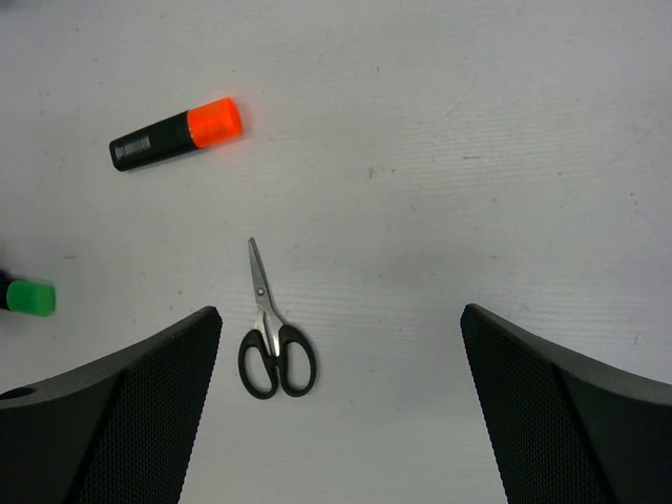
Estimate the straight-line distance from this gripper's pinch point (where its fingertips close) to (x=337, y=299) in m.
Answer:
0.135

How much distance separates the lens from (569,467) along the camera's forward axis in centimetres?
7.9

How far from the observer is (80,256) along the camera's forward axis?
0.334 metres

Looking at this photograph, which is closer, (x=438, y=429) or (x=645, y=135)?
(x=645, y=135)

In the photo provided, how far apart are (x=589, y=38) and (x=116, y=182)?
1.099 ft

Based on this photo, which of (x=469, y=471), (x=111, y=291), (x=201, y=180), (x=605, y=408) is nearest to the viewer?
(x=605, y=408)

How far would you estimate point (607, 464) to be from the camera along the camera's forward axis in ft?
0.223

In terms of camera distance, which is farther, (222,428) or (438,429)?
(222,428)

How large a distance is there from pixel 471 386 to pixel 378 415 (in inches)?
2.63

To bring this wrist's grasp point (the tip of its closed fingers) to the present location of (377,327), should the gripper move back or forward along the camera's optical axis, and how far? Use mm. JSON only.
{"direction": "forward", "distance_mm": 130}

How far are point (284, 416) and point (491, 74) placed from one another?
0.884ft

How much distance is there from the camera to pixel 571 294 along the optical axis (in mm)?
248

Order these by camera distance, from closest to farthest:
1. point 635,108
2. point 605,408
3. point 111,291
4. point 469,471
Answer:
1. point 605,408
2. point 635,108
3. point 469,471
4. point 111,291

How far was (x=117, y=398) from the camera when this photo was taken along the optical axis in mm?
82

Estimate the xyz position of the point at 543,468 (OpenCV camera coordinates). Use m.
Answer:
(0.044, 0.047, 0.090)

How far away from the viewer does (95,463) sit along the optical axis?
2.96 inches

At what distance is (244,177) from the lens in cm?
29.2

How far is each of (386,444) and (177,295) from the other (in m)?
0.189

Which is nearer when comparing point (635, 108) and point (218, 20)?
point (635, 108)

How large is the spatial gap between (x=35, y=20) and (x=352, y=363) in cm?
36.1

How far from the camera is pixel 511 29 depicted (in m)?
0.241

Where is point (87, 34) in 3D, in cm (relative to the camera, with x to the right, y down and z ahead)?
(-19.6, -17.1, 31.1)

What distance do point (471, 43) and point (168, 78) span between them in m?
0.211

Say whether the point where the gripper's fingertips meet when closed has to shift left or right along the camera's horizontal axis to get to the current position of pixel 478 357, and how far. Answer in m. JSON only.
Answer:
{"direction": "right", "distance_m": 0.044}

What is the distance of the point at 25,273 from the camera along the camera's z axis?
0.350 meters

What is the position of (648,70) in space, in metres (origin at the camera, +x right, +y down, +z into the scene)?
(0.169, -0.104, 0.226)

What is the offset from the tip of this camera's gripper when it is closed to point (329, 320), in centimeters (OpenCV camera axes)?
(-0.9, 2.5, 13.8)
